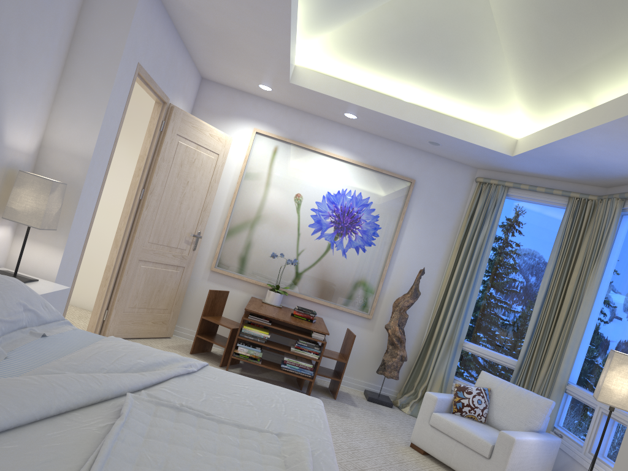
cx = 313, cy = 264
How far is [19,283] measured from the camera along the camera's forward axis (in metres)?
2.57

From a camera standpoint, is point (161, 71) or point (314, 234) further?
point (314, 234)

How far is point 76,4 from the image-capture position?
3119 millimetres

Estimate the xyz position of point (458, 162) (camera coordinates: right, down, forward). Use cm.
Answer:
(145, -102, 546)

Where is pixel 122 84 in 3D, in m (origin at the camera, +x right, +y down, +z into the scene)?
(-1.18, -1.11, 3.35)

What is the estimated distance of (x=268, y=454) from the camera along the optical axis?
6.03 feet

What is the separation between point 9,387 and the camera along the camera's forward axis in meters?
1.65

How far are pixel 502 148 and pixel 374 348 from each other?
2265 mm

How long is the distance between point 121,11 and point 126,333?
2622mm

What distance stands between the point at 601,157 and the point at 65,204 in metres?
3.66

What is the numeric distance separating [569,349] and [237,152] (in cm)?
348

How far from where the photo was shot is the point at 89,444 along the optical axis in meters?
1.55

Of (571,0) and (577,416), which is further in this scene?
(577,416)

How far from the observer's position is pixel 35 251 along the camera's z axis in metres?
3.24

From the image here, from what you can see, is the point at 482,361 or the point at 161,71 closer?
the point at 161,71

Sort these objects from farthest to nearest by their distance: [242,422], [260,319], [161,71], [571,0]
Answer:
[260,319] → [161,71] → [571,0] → [242,422]

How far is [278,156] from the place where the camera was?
536cm

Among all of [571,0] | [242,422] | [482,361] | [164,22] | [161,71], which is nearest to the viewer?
[242,422]

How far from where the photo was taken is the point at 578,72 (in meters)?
3.57

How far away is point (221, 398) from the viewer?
2314mm

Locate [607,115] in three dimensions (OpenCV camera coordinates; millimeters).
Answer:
(1778, -903, 3291)

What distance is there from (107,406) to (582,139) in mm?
3397

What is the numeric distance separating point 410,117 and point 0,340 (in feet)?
11.5
